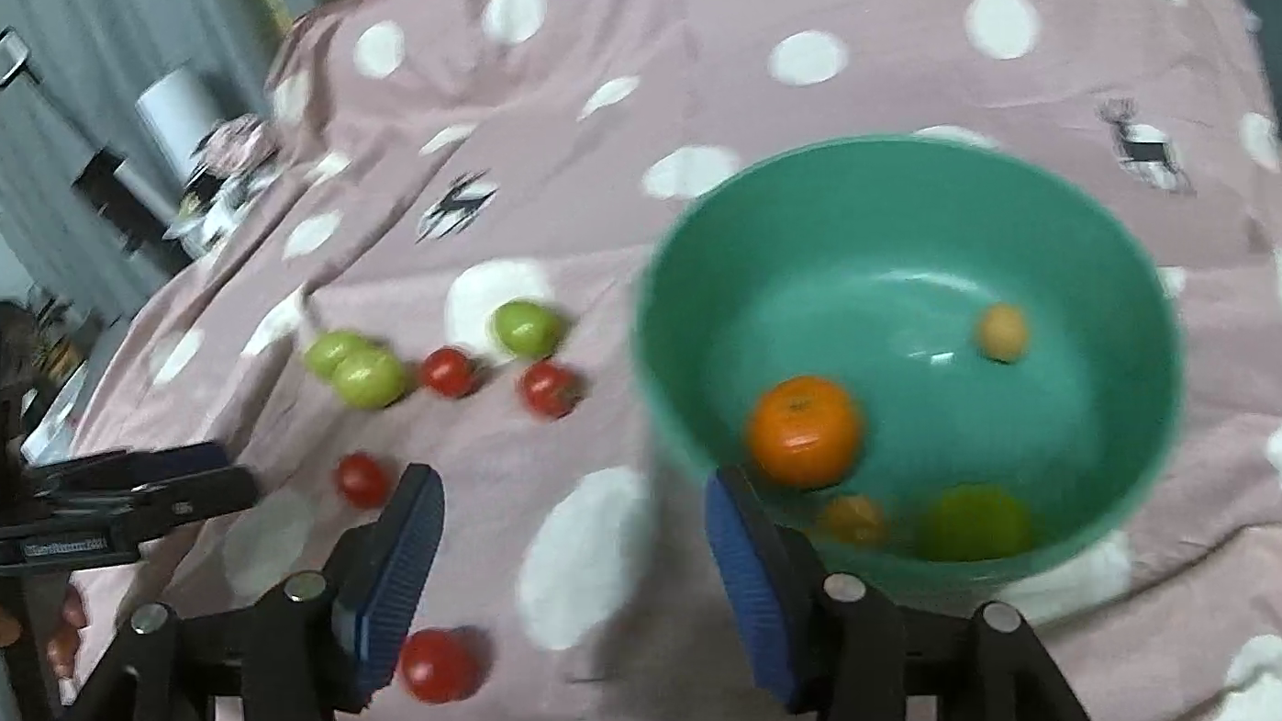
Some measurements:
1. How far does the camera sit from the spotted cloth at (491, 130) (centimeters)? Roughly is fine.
Maybe 58 centimeters.
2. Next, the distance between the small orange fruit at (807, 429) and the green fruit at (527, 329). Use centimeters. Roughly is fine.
15 centimeters
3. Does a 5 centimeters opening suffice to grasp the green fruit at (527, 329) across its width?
Yes.
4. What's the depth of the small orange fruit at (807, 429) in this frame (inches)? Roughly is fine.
7 inches from the camera.
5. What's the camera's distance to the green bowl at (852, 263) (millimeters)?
Maybe 256 millimeters.
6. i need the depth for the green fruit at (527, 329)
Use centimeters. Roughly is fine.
Around 29 centimeters.
